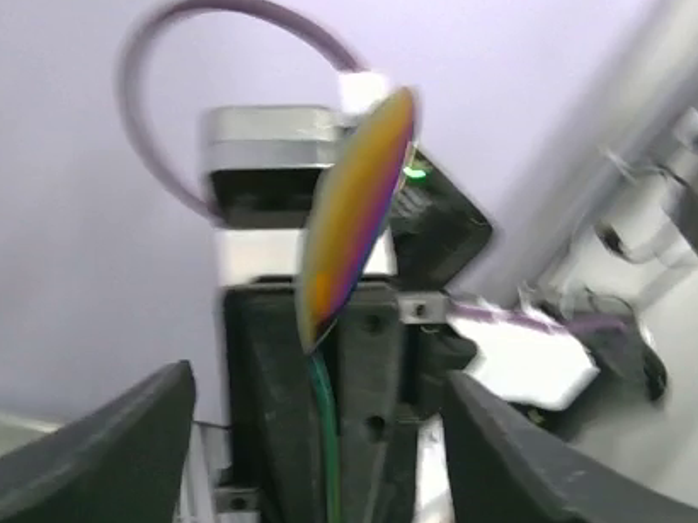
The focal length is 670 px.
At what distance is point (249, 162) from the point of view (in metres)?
0.197

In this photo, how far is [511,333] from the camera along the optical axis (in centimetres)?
44.8

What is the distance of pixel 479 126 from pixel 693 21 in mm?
263

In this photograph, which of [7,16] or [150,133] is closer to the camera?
[7,16]

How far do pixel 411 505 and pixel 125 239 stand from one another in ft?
1.665

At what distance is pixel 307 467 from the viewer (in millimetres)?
204

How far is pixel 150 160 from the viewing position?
2.108ft

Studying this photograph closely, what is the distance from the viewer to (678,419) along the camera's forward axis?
1112 mm

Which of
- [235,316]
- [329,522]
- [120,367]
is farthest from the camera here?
[120,367]

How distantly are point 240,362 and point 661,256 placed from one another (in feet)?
2.021

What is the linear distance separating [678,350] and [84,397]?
0.870 meters

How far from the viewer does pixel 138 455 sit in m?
0.105

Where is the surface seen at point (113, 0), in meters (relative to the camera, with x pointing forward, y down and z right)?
(0.559, -0.215, -0.195)

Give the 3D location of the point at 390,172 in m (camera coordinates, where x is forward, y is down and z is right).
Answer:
(0.134, -0.017, 0.008)

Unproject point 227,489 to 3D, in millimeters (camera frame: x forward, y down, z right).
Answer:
(254, 89, -47)

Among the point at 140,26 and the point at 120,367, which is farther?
the point at 120,367

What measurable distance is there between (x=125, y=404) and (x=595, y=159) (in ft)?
2.538

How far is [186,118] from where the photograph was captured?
63.1cm

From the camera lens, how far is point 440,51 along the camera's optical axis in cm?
67.5

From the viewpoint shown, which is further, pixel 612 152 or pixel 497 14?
pixel 612 152

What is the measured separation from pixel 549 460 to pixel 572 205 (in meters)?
0.776

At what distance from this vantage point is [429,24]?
656 mm

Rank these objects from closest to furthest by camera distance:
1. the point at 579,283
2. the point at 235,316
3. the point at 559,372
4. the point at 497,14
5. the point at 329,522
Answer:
the point at 329,522 → the point at 235,316 → the point at 559,372 → the point at 497,14 → the point at 579,283
